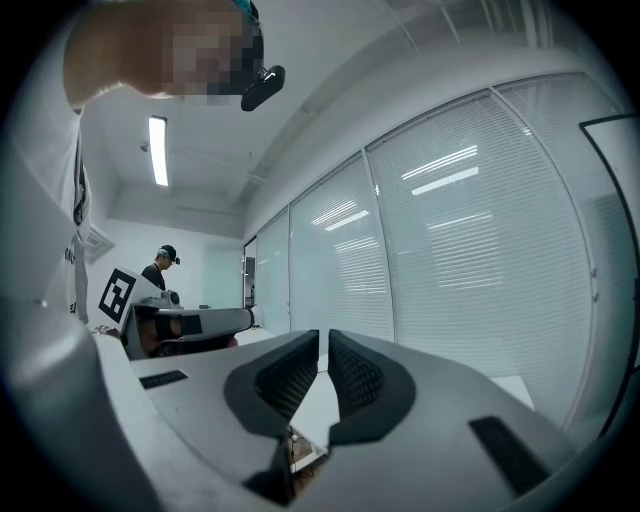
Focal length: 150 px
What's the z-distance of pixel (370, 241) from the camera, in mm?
993 mm
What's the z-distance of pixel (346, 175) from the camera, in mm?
1235 mm
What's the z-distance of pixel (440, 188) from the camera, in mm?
683 mm
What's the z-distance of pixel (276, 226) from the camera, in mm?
2107 mm
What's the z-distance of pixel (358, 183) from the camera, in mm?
1123 mm
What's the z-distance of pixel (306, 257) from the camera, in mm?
1492 mm
